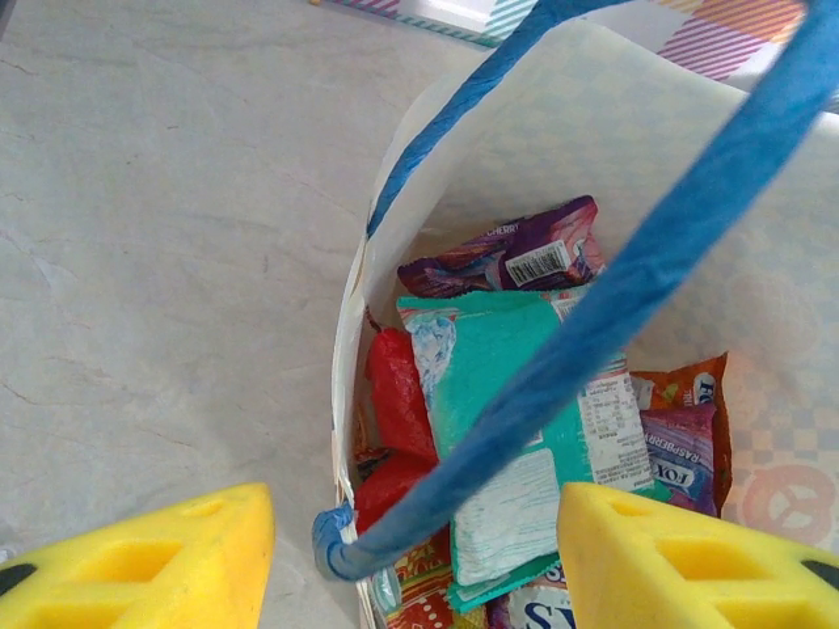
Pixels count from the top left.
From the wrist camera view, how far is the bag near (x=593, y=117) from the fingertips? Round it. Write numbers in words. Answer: eighteen centimetres
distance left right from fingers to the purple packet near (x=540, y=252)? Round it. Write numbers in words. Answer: right seven centimetres
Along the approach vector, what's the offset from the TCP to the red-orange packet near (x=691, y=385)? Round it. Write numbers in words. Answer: twenty centimetres
